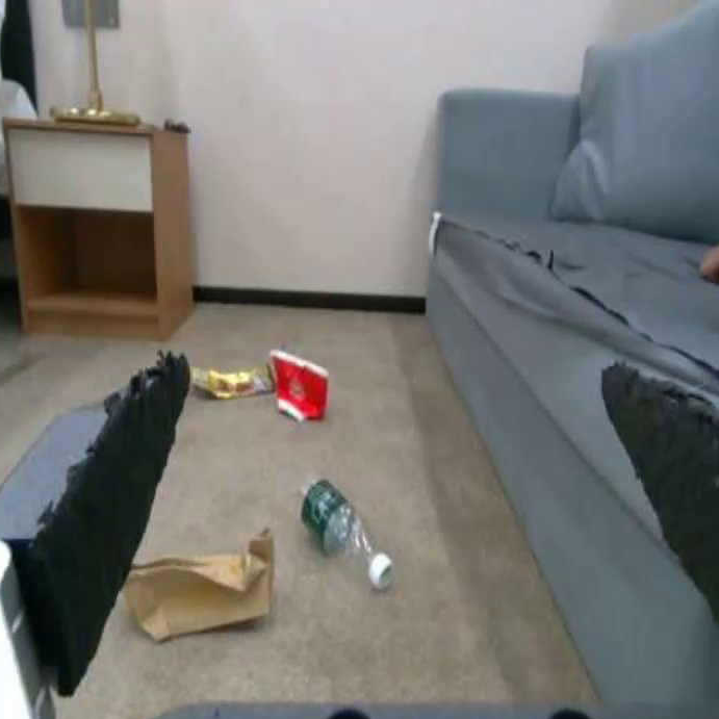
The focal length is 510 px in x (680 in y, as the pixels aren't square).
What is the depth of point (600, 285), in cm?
66.8
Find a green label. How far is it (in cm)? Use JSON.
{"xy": [324, 497], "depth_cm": 73.0}
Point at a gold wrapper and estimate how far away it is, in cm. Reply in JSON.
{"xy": [224, 386], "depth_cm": 118.1}
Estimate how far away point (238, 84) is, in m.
1.68
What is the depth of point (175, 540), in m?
0.75
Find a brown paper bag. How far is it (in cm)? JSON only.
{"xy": [196, 594], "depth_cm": 59.7}
